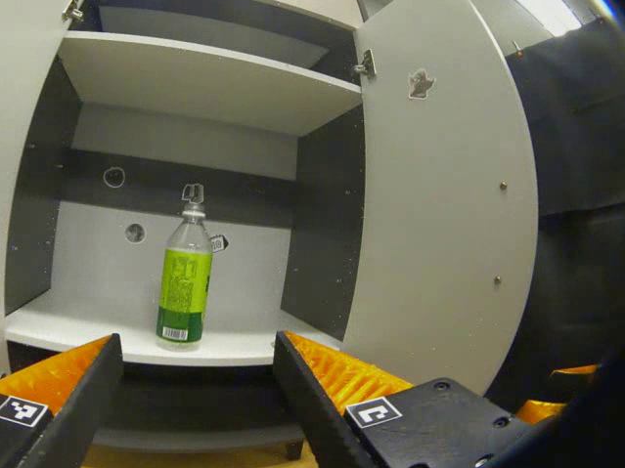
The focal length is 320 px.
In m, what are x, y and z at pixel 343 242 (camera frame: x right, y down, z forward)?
(0.050, 0.016, 0.497)

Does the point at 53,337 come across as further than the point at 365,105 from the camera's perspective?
No

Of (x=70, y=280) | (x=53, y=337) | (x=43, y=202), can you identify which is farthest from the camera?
(x=70, y=280)

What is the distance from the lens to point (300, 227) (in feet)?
2.088

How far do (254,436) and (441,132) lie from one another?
0.568 metres

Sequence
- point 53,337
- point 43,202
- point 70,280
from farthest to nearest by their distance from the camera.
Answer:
point 70,280 → point 43,202 → point 53,337

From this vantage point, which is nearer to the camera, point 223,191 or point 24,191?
point 24,191

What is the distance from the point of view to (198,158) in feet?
1.820

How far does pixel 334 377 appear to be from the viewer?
0.116 m

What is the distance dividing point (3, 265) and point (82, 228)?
0.279 m

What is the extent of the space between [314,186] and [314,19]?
13.78 inches

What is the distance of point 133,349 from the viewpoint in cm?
31.0

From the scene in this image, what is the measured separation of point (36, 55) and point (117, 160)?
0.321 metres

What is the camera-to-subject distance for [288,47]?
20.13 inches

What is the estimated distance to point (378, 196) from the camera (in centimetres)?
42.7

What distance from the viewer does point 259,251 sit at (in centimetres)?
64.1

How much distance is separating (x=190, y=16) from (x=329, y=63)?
10.87 inches

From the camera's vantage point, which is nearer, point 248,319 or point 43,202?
point 43,202

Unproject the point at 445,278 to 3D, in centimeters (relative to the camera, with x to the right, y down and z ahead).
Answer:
(14.6, 5.6, 31.5)

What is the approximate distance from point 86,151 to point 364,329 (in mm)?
569

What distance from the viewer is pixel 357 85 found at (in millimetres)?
447

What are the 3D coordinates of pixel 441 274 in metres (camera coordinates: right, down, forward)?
(0.143, 0.051, 0.320)

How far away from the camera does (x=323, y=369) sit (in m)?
0.123
